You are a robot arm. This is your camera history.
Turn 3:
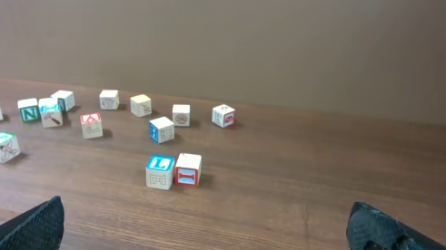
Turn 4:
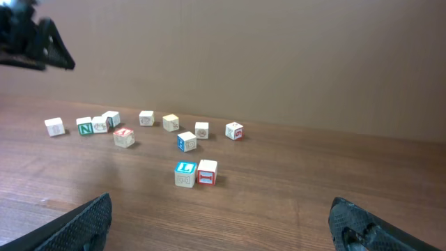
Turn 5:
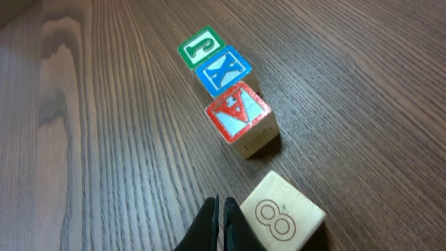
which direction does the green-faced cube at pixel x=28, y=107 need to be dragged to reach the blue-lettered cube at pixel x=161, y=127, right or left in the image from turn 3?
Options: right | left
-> right
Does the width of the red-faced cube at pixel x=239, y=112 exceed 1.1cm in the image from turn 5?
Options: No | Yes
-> Yes
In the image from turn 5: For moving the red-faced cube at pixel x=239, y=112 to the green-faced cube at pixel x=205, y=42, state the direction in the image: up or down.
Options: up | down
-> up
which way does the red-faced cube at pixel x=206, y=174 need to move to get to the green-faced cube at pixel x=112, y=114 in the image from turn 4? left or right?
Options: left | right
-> left
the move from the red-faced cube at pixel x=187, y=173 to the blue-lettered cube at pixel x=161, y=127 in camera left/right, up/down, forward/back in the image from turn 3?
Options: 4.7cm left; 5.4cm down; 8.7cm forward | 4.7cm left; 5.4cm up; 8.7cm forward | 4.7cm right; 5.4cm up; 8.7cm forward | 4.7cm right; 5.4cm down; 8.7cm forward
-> 4.7cm left; 5.4cm up; 8.7cm forward
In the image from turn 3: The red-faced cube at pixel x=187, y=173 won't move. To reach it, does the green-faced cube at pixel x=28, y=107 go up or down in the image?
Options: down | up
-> down
